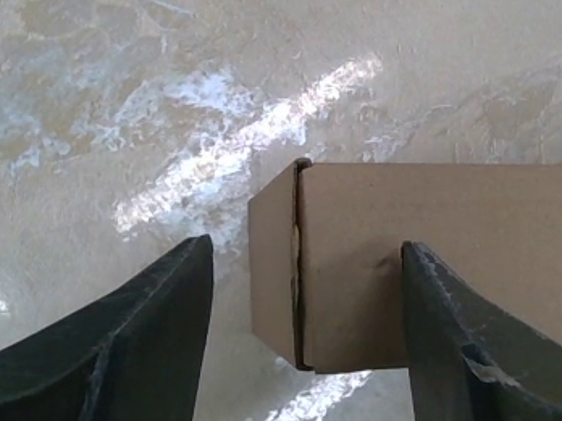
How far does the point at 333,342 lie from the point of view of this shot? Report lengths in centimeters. 15.0cm.
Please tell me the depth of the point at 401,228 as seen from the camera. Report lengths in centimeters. 15.5cm.
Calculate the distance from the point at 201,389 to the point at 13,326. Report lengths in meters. 0.068m.
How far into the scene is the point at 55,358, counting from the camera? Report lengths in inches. 3.4in.
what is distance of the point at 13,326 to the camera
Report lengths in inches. 9.0in.
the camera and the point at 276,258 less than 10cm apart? No.
